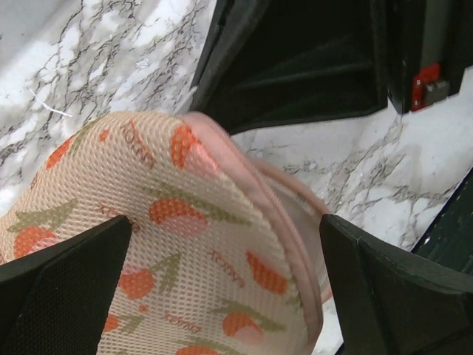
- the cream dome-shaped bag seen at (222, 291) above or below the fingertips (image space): below
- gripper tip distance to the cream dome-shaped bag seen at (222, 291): 0.031m
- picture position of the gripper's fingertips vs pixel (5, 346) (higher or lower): higher
